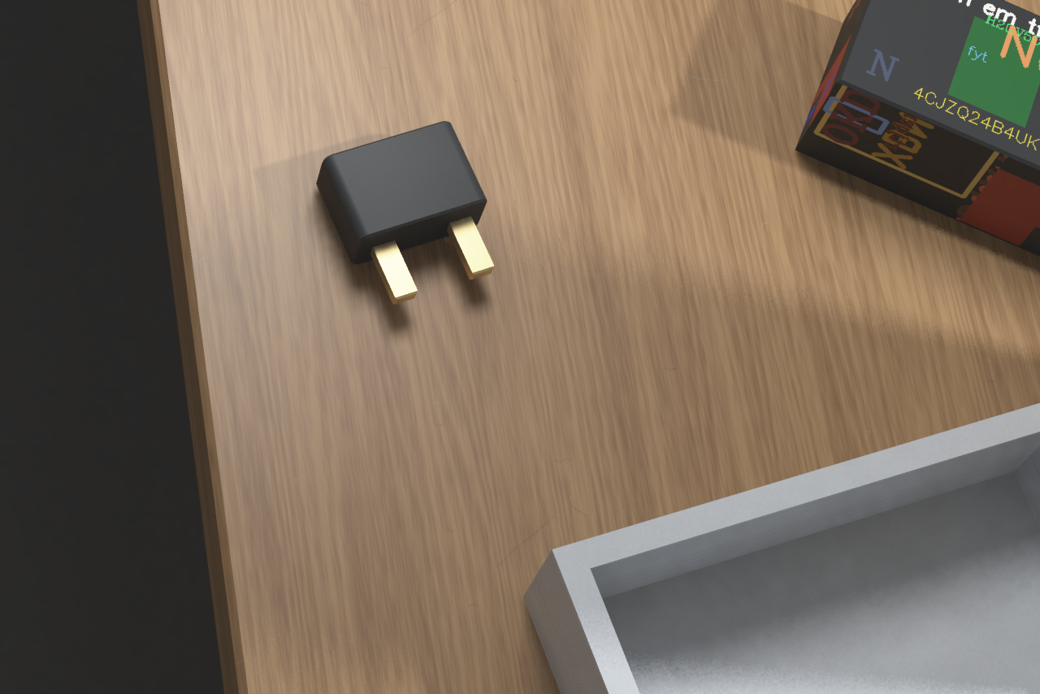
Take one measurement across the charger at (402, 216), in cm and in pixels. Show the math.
Physical span ≈ 3.9 cm
Opposite edges: (340, 237), (481, 191)
Apparent span = √((481 - 340)² + (237 - 191)²) = 148 px
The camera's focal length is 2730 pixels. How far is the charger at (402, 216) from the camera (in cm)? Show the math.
Distance = focal length × physical span / apparent span = 2730 × 3.9 / 148 = 71.9 cm
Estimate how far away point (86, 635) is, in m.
1.35
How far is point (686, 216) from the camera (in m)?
0.74
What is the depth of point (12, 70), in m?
1.47
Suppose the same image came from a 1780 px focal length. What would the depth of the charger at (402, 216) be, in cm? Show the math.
Distance = focal length × physical span / apparent span = 1780 × 3.9 / 148 = 46.9 cm
